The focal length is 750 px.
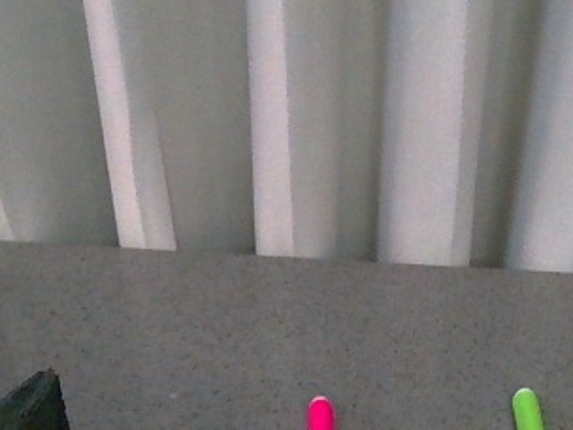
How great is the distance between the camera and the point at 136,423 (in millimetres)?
478

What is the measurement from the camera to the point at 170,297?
603 mm

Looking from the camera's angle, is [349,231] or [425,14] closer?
[425,14]

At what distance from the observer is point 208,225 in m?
0.69

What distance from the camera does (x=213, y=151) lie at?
657 mm

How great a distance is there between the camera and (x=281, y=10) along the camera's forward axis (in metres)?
0.55

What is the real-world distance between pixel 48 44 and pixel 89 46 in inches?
1.37

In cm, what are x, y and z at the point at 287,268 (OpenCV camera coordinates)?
(0.1, 4.6, 63.7)

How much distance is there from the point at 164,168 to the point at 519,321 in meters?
0.31

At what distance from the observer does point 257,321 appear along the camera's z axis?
1.882ft

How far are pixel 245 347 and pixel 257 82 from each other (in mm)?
203

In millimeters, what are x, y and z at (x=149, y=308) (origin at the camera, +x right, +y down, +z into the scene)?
(-107, 73, 590)

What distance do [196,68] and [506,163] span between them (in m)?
0.27

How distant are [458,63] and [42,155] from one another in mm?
363

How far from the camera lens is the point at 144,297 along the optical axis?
60.3cm

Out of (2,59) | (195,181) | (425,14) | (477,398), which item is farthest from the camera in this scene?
(195,181)

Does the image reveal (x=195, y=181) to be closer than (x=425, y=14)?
No

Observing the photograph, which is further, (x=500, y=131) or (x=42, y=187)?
(x=42, y=187)

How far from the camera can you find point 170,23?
58.9cm

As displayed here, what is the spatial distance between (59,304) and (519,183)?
1.270 ft

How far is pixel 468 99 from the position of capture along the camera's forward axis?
0.57 metres

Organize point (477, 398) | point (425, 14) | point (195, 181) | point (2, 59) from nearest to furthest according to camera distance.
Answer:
point (477, 398), point (425, 14), point (2, 59), point (195, 181)

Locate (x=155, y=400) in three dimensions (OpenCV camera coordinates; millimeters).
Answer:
(-86, 123, 495)
